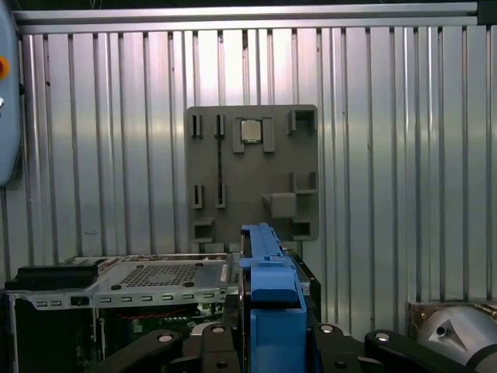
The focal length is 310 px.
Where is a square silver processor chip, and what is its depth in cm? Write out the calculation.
Position in the image: (251, 126)
Edges: (251, 120), (251, 142)
Size in the image = 142 - 120 = 22 px
Actual size: about 3.5 cm
Distance from the camera = focal length * actual size / size in the image = 310 * 3.5 / 22 = 49.3 cm
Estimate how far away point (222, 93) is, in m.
0.495
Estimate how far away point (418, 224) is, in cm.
50.5
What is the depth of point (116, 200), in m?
0.496
